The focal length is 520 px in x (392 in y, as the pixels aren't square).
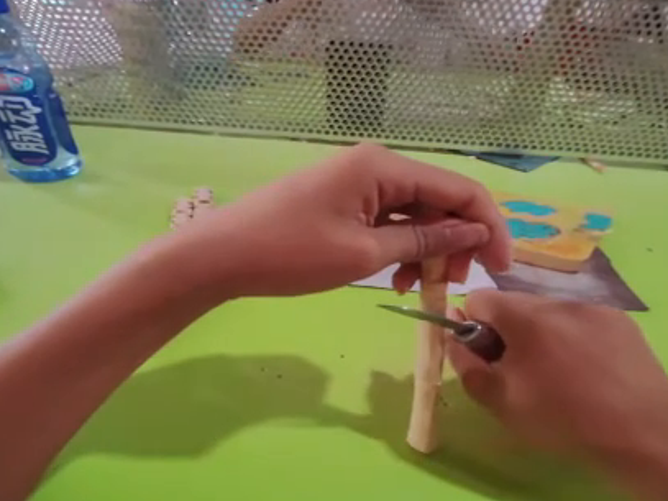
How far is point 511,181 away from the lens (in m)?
0.63

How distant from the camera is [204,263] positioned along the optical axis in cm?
17.8

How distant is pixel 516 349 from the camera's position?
21.4 cm

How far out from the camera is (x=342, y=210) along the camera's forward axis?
18.2cm

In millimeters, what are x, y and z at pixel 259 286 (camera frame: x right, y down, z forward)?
(-26, 17, 182)

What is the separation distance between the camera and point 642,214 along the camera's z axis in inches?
22.23

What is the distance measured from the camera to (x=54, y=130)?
0.53 m

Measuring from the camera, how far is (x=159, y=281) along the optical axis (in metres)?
0.18

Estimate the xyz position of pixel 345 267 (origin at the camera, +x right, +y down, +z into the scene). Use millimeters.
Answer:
(4, 8, 179)

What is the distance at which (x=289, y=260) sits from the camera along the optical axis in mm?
178

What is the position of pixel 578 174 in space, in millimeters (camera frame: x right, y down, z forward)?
(313, -128, 671)

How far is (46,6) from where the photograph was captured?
65.0 centimetres
